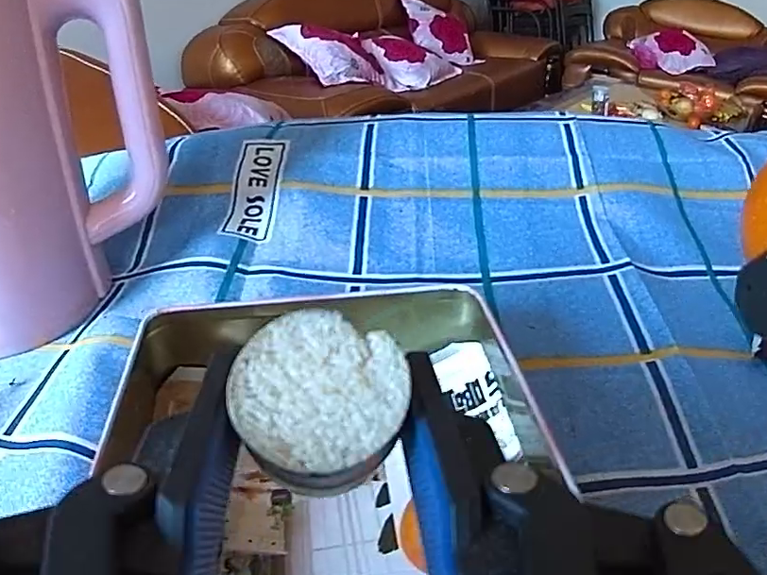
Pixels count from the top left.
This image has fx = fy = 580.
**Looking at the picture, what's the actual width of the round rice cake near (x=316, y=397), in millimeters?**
32 mm

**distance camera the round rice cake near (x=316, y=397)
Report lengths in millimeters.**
97 mm

